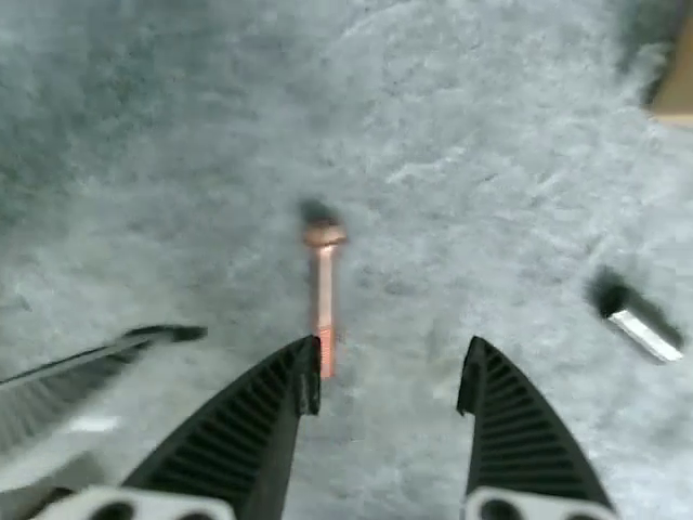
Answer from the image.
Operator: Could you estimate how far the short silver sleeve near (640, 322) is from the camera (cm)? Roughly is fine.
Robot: Approximately 20 centimetres.
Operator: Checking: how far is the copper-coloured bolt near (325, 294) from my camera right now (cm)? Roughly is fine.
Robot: The copper-coloured bolt near (325, 294) sits about 22 centimetres away.
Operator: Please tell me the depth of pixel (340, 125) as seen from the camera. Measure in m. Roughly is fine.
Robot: Close to 0.21 metres.
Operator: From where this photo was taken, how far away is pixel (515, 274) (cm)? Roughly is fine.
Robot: Looks like 22 centimetres.
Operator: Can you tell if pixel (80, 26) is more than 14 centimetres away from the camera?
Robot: Yes
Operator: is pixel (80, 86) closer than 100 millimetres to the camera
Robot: No
